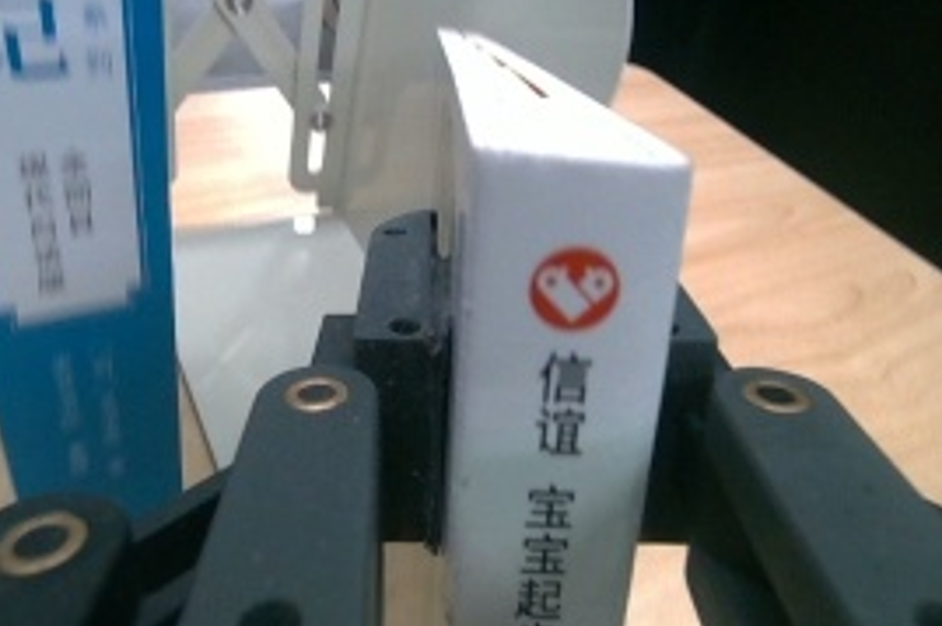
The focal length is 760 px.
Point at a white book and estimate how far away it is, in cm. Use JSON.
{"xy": [565, 218], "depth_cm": 6.6}
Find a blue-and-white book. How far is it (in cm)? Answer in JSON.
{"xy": [29, 78], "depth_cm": 8.7}
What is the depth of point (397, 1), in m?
0.265
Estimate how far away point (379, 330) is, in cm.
8.3
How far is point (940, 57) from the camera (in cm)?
102.0
